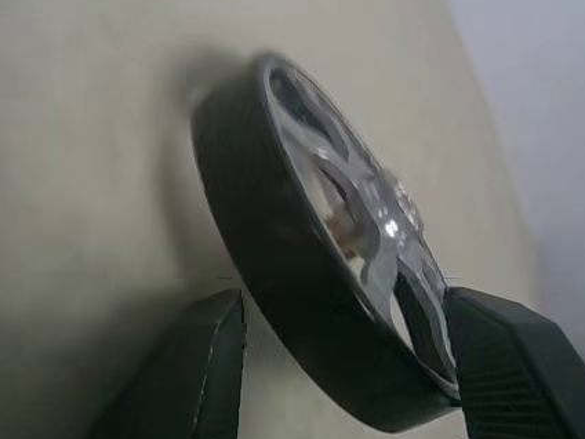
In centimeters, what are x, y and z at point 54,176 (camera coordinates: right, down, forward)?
(-3.6, -0.6, 8.3)

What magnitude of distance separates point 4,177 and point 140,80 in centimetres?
3.9

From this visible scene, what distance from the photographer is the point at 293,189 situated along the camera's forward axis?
0.291 ft

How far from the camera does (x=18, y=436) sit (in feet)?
0.219

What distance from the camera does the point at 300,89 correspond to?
12.7cm

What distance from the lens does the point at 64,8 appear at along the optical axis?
9.4 centimetres

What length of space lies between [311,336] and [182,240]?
3.2 cm

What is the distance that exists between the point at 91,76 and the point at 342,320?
59 millimetres

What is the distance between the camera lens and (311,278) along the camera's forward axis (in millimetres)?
88

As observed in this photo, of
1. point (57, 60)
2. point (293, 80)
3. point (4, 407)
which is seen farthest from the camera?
point (293, 80)

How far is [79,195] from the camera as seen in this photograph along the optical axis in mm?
86

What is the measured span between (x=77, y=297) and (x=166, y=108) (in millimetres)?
47

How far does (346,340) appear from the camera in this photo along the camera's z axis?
0.087 m

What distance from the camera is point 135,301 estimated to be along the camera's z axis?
0.292 feet

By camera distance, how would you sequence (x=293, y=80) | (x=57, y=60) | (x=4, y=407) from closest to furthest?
(x=4, y=407), (x=57, y=60), (x=293, y=80)

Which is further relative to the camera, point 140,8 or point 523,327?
point 140,8

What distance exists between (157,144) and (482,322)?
0.066m

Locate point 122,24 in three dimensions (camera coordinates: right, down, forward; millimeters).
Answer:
(-32, -37, 107)

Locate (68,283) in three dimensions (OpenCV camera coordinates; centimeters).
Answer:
(-3.3, 0.9, 7.9)

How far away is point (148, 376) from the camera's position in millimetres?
70

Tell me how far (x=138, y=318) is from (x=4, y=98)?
1.50 inches

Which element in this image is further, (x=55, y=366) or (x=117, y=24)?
(x=117, y=24)
